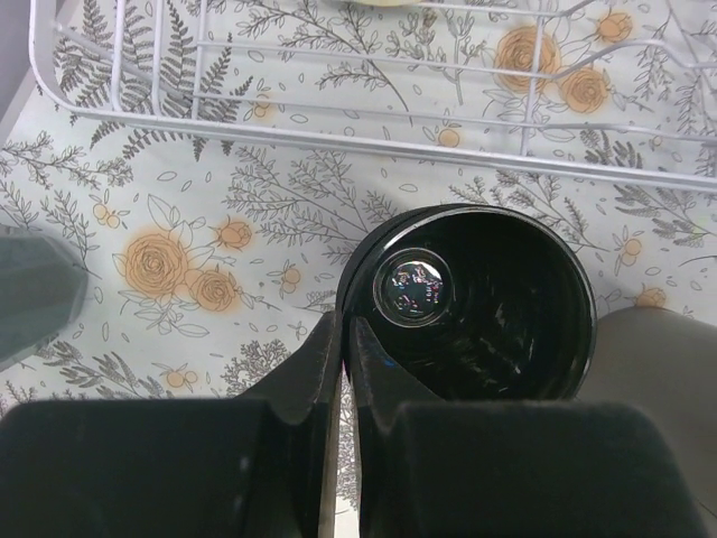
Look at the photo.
Prompt: please estimate depth for pixel column 340, row 260
(in cm) Roughly is fine.
Response: ~28 cm

Prompt: Does pixel column 305, row 272 sit beyond the 70 cm mark from the camera? Yes or no?
Response: no

Prompt: Guess how far pixel column 552, row 354 is from the lens. (in cm) Roughly is fine.
Response: ~16 cm

Prompt: From where this photo was taken, how far away is pixel column 241, row 275 in cm? Roughly is fine.
Response: ~29 cm

Prompt: Distance from camera: which is greater, pixel column 567, row 365 or pixel column 574, row 119?
Response: pixel column 574, row 119

